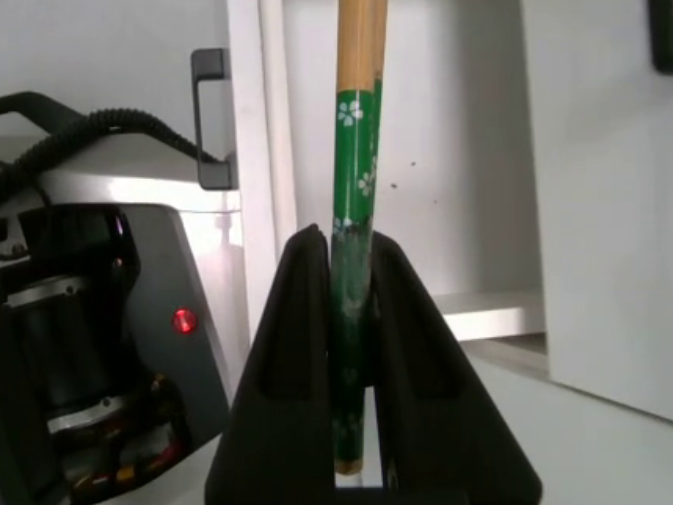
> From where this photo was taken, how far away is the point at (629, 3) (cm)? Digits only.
21.7
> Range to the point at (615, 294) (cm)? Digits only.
23.6
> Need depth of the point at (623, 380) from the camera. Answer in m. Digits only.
0.235
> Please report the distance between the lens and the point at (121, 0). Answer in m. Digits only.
0.730
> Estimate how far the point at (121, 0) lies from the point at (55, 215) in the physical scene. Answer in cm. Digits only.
39.0
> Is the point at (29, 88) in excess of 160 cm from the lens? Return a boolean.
false
